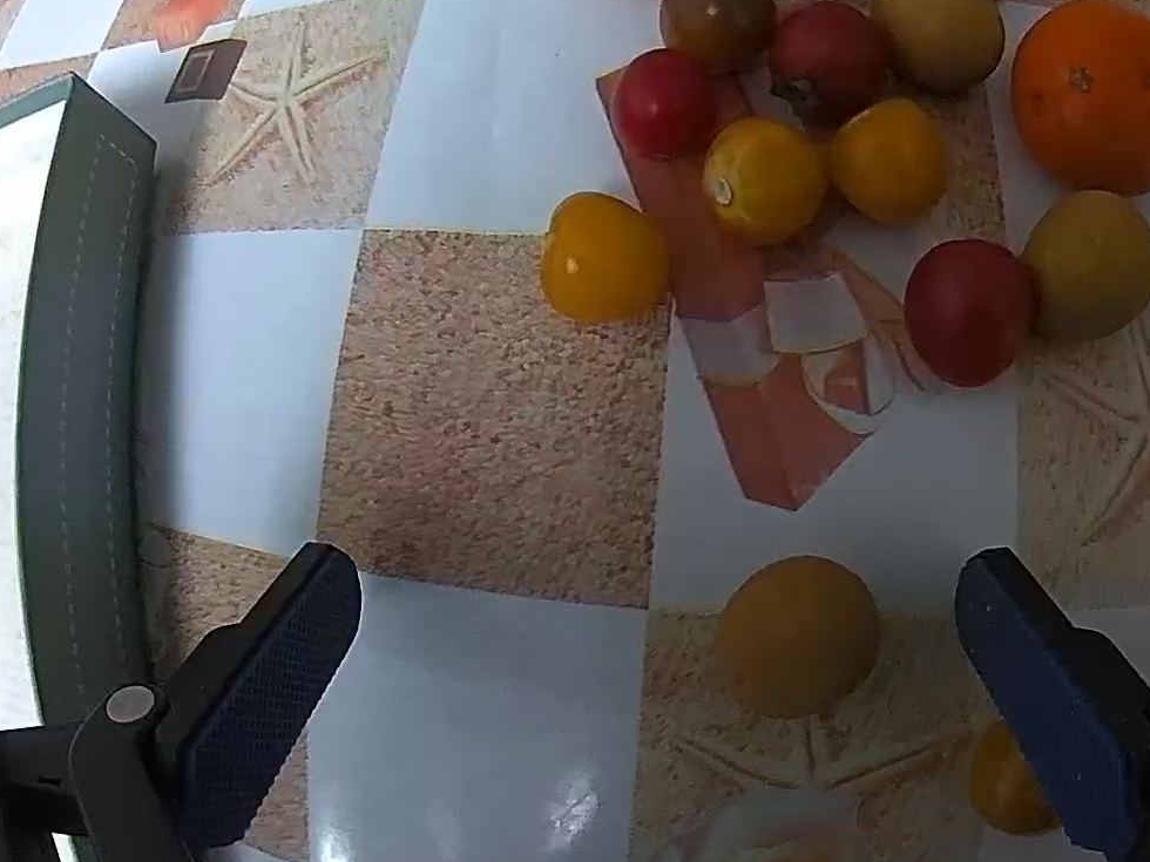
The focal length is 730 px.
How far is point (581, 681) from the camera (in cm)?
11.3
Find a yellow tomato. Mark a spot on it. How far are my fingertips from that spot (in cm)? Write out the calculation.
Where the fingertips would meet: at (654, 531), depth ≈ 13.1 cm
Yellow tomato: at (606, 258), depth ≈ 11.5 cm
Forward = object depth − fingertip depth = 11.5 − 13.1 = -1.6 cm
Right of the fingertips ≈ -0.8 cm
Down from the fingertips ≈ -4.8 cm
Total distance = √(forward² + right² + down²) = √((-1.6)² + (-0.8)² + (-4.8)²) = 5.1 cm
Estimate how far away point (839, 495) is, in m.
0.118
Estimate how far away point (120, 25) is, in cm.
16.9
